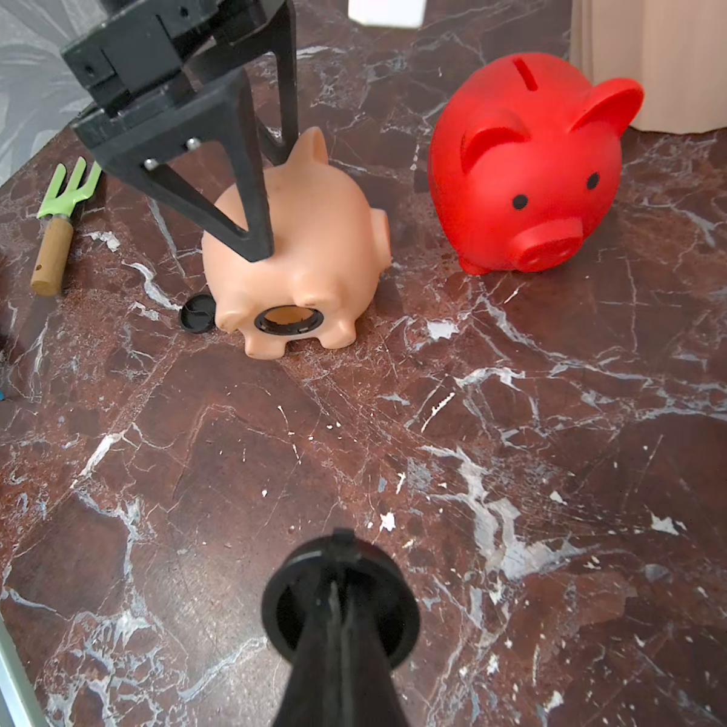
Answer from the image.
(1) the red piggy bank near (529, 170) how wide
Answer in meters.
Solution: 0.105 m
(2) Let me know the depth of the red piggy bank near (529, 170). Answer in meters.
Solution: 0.207 m
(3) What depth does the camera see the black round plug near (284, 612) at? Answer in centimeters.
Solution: 9.5 cm
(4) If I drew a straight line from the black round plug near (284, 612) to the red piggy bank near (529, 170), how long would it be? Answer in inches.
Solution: 8.5 in
